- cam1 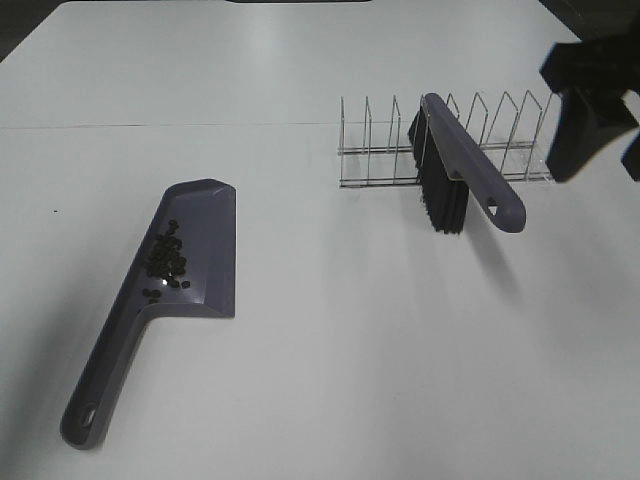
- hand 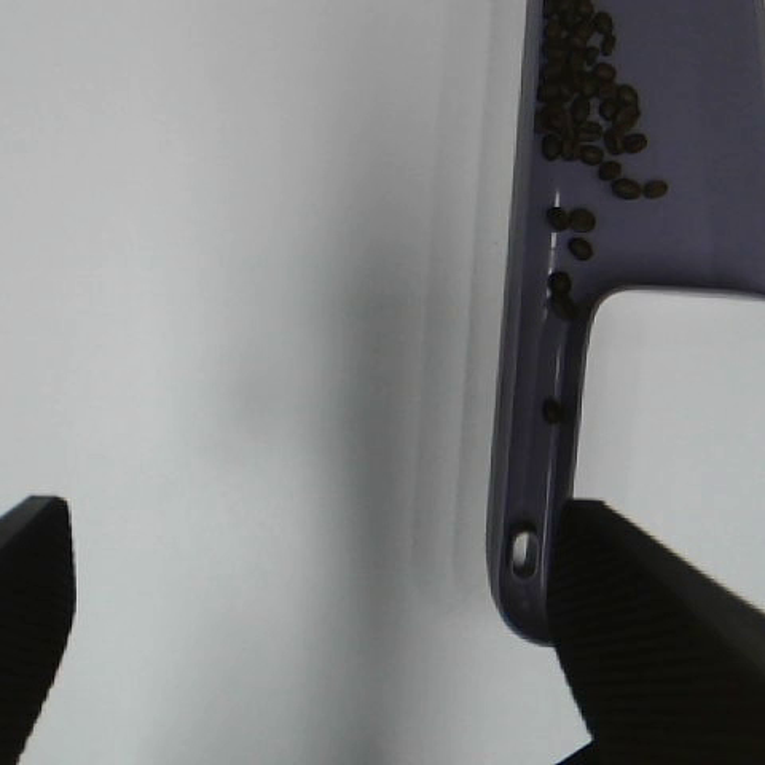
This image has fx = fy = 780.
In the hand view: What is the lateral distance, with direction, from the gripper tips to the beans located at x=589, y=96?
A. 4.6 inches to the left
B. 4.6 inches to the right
B
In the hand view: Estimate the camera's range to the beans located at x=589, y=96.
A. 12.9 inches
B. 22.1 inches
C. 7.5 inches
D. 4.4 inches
A
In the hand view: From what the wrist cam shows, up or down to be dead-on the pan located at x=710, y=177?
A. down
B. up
B
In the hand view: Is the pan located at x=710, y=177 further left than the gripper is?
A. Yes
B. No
B
